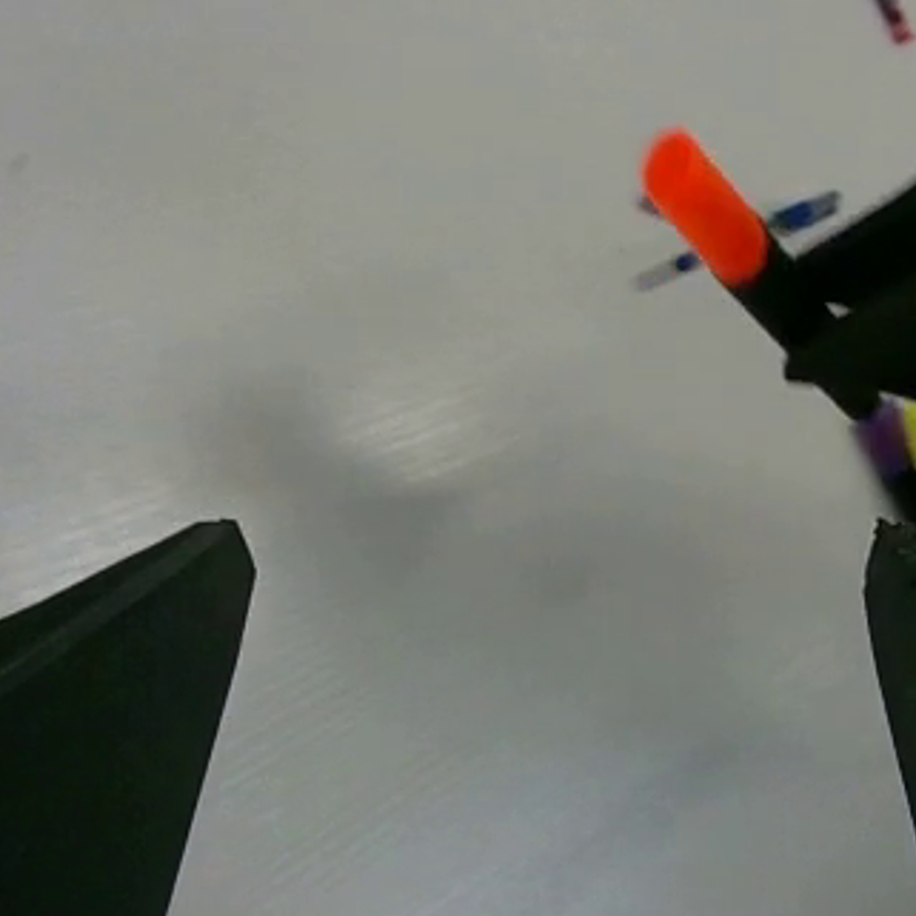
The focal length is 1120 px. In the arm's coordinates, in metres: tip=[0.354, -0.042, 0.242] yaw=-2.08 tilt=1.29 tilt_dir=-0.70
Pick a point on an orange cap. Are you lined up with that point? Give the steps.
Orange cap: at (689, 192)
Where the gripper would land if it went straight down: (137, 706)
Gap right in the image ≈ 0.072 m
Gap up in the image ≈ 0.107 m
Image right, in the arm's axes = (cos(yaw), sin(yaw)) = (cos(-2.08), sin(-2.08)) = (-0.487, -0.873)
Image up, in the arm's axes = (-sin(yaw), cos(yaw)) = (0.873, -0.487)
Move = gap right · image right + gap up · image up = 0.072 · (-0.487, -0.873) + 0.107 · (0.873, -0.487) = (0.058, -0.115) m
Target = tip + move = (0.354, -0.042) + (0.058, -0.115) = (0.412, -0.157) m
Length of the move = √(0.058² + (-0.115)²) = 0.129 m
Lined up (within 0.02 m)? 0.129 ≥ 0.02, so no
